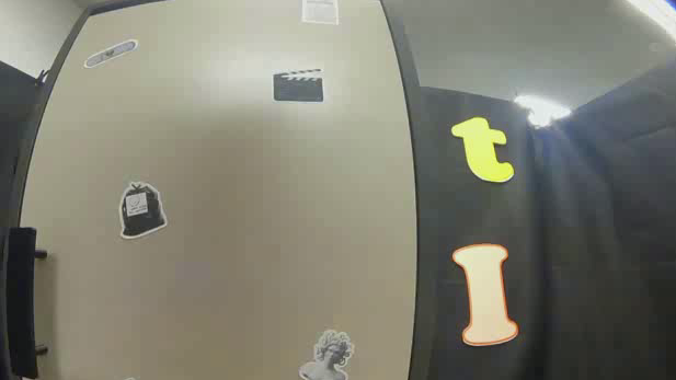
lens-to-door at [219, 292] distance	24.8 centimetres
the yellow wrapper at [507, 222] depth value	yellow wrapper not found
the spot at pixel [80, 365] camera distance	20.5 centimetres
